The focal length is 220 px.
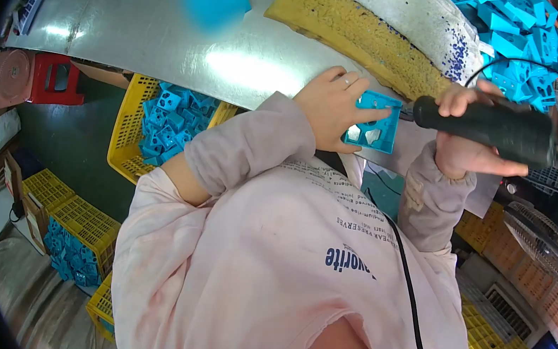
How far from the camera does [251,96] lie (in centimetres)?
31.9

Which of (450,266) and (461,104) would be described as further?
(450,266)

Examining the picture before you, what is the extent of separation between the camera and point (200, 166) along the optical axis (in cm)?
25.7

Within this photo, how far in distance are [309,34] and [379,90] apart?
0.144 meters

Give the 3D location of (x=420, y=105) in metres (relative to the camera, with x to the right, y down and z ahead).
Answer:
(0.168, -0.084, 0.212)

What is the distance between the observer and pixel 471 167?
15.6 centimetres

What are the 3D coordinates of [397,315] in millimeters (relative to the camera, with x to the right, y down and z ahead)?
(107, 134, 149)

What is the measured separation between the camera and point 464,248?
123.7 centimetres

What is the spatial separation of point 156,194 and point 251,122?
0.149m

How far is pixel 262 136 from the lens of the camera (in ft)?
0.856

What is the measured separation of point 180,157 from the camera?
284mm

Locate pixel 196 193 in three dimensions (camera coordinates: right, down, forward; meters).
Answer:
(-0.107, 0.025, 0.267)

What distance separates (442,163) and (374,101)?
144 millimetres

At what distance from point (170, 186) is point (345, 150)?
25.0 centimetres

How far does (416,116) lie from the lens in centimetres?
22.2

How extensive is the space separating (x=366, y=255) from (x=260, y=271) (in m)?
0.115

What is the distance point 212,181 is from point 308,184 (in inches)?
4.76

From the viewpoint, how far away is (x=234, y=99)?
31.8 centimetres

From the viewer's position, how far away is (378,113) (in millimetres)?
275
